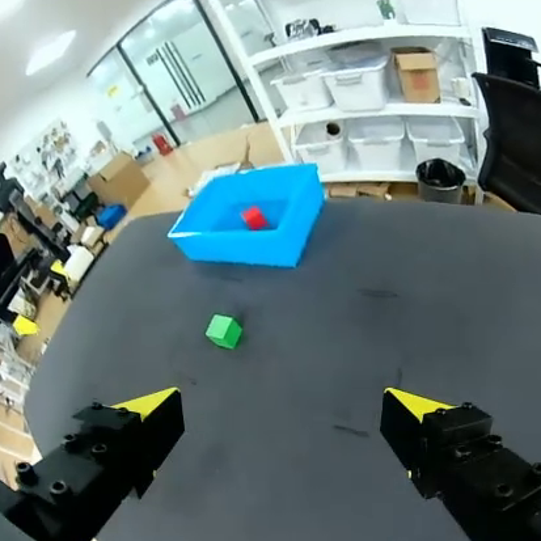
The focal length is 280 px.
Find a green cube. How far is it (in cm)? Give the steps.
Location: (223, 330)
Endpoints: (210, 324), (238, 338)
Span in pixels = sqrt((238 - 210)^2 + (338 - 324)^2) = 31 px
True span ≈ 3.9 cm
Depth = focal length * true span / span in pixels = 280 * 3.9 / 31 = 35.2 cm
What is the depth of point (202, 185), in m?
1.677
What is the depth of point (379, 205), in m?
0.405
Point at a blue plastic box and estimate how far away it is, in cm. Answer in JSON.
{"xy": [278, 186], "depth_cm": 46.3}
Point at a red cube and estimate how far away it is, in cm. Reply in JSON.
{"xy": [252, 216], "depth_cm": 43.6}
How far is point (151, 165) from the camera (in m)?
3.483
